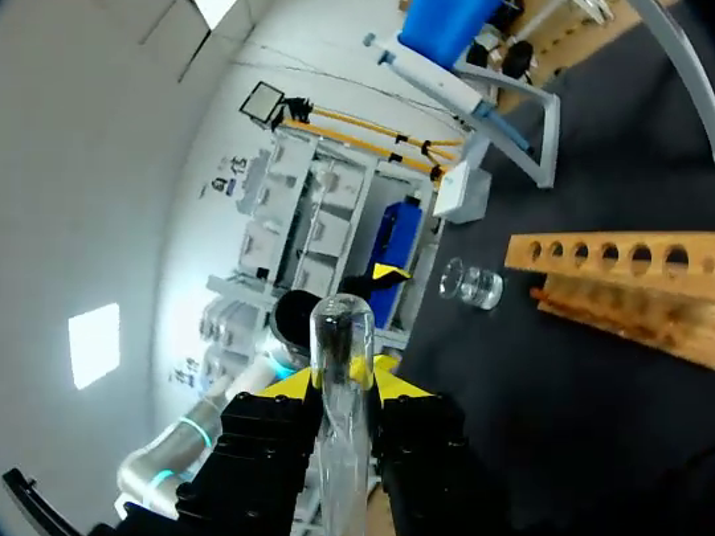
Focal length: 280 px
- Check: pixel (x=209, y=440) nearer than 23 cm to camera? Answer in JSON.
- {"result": false}
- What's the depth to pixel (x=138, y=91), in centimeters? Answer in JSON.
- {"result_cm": 115.3}
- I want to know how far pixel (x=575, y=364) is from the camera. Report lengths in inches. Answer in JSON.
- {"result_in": 8.2}
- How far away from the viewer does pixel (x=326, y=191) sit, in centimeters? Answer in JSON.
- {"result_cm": 170.6}
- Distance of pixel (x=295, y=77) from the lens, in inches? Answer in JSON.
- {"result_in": 84.0}
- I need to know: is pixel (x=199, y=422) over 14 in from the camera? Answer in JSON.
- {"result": true}
